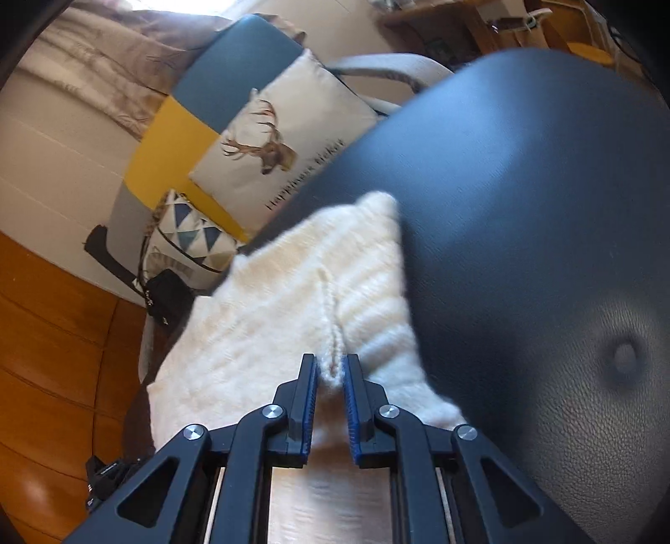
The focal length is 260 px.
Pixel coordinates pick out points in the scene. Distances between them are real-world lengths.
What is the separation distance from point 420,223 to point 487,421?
12.3cm

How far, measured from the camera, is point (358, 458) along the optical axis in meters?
0.066

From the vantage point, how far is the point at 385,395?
8.9 cm

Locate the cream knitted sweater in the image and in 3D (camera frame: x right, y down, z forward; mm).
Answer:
(293, 318), at (-24, 17, 169)

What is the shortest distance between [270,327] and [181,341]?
23.6 centimetres

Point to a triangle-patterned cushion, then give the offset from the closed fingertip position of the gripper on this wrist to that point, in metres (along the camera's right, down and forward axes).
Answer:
[189, 234], offset (-0.444, -0.218, 0.583)

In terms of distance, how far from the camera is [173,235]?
0.700 m

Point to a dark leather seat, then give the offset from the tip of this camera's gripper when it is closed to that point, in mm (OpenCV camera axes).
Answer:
(524, 201), offset (110, -88, -20)

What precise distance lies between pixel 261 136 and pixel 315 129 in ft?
0.462

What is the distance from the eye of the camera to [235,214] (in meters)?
0.704

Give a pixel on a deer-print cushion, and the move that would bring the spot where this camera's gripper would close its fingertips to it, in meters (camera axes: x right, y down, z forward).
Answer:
[272,142], offset (-0.146, -0.416, 0.435)

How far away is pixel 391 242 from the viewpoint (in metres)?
0.144

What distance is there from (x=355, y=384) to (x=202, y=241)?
789 mm

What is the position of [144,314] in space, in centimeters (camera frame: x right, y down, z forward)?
(-122.1, 14.7, 138.0)

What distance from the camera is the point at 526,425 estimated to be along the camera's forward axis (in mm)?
75

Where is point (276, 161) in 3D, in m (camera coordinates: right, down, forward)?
(-0.137, -0.338, 0.593)

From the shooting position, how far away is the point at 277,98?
1.686 feet

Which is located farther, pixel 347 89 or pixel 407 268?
pixel 347 89

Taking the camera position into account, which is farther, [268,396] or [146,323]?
[146,323]

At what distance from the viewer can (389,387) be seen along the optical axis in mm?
107

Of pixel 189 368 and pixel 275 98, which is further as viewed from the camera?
pixel 275 98
